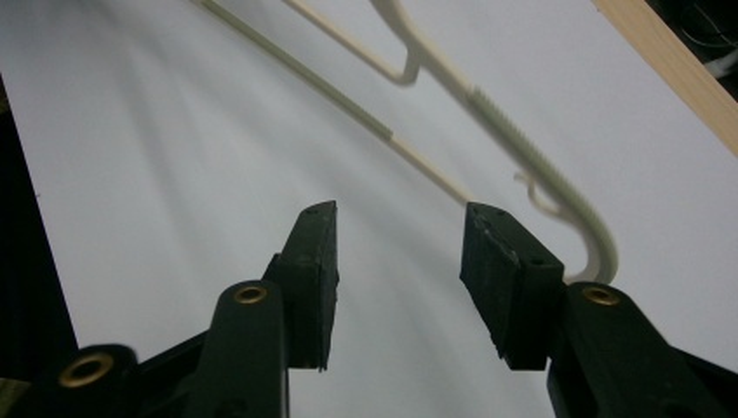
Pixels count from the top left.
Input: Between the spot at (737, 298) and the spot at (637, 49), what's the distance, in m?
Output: 0.264 metres.
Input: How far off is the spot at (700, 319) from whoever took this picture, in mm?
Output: 265 millimetres.
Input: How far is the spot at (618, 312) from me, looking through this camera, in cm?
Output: 6.5 centimetres.
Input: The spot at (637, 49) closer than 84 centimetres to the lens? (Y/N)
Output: Y.
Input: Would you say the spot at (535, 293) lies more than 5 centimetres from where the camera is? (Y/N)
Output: Y.
